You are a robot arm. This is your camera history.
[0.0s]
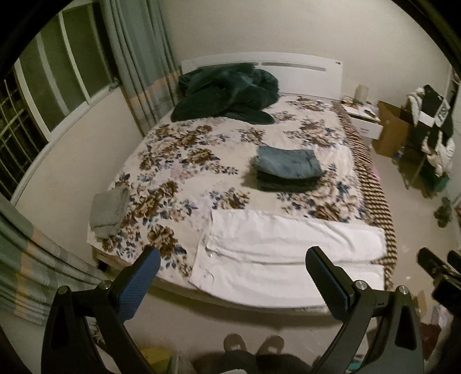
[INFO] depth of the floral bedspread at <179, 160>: 109.6cm
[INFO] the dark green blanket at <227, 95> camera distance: 125.8cm
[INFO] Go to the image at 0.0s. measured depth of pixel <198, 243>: 75.9cm
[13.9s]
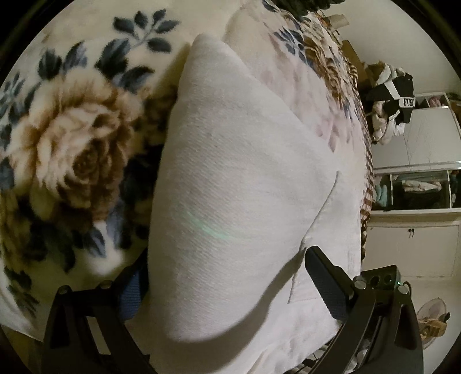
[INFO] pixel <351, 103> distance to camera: 34.2cm
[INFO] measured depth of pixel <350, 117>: 31.2cm
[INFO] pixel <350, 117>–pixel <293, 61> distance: 24.5cm
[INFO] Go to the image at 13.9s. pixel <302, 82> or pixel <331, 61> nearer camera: Pixel <302, 82>
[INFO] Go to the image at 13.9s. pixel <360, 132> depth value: 36.9cm
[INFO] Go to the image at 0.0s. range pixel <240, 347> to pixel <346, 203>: 102.4cm
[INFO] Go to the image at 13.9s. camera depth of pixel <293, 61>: 16.8cm
